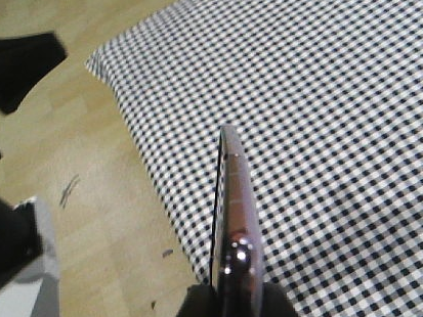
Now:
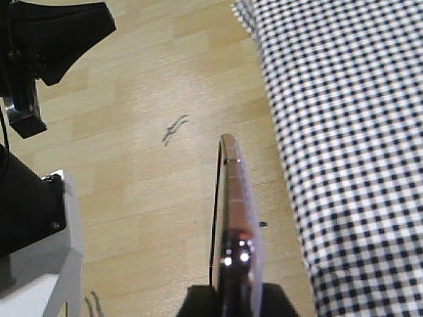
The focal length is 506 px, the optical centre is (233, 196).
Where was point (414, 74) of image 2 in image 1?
[240, 80]
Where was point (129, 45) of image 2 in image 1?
[11, 125]
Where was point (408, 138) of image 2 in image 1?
[245, 131]
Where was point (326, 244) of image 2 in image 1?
[196, 235]
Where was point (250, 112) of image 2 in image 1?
[137, 157]
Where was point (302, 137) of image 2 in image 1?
[161, 153]
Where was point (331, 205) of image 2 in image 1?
[194, 201]
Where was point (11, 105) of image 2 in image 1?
moved
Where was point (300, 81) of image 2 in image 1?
[151, 108]
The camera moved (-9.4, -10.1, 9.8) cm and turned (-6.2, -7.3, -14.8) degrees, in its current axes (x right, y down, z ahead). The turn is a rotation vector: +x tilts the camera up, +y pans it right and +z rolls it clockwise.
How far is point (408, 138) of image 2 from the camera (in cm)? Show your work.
Match in image 1: (245, 131)
Lens distortion: small
Without the rotation = (245, 131) rotated by (6.2, 7.3, 14.8) degrees = (334, 88)
Disparity in x = 334 - 408 = -74 px
Pixels from centre = 334 - 233 = 101 px
Depth = (focal length * move right - pixels from centre * move ahead) / disparity = (506 * (-9.4) - 101 * 9.8) / (-74) = (-4756.4 - 989.8) / (-74) = -5746.2 / (-74) = 77.7 cm
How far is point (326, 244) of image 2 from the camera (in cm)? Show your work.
Match in image 1: (196, 235)
Lens distortion: small
Without the rotation = (196, 235) rotated by (6.2, 7.3, 14.8) degrees = (258, 178)
Disparity in x = 258 - 326 = -68 px
Pixels from centre = 258 - 233 = 25 px
Depth = (focal length * move right - pixels from centre * move ahead) / disparity = (506 * (-9.4) - 25 * 9.8) / (-68) = (-4756.4 - 245) / (-68) = -5001.4 / (-68) = 73.5 cm
